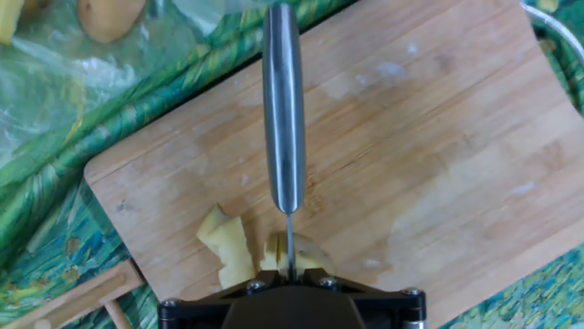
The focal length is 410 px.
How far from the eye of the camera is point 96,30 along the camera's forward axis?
30.1cm

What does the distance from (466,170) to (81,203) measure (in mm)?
287

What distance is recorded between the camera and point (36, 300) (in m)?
0.314

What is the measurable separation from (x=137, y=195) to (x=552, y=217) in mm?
300

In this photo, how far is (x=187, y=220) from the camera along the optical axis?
297 millimetres

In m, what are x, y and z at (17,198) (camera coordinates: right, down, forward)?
(-0.192, 0.020, 0.285)

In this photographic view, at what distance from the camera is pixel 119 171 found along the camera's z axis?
0.296 meters

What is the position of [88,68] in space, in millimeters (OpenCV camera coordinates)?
(-153, -75, 306)

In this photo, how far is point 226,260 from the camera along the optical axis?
0.289m

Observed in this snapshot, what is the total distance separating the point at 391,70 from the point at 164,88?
15.9cm

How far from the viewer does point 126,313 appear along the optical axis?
316 mm

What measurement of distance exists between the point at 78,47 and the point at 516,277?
0.362 m

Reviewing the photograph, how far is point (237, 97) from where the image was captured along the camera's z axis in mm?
293

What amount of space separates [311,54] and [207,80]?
75 mm

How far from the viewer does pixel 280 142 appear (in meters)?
0.160

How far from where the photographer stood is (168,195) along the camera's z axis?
0.297m

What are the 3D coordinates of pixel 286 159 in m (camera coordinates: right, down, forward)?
(-0.003, -0.004, 0.162)

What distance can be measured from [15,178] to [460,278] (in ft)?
1.111
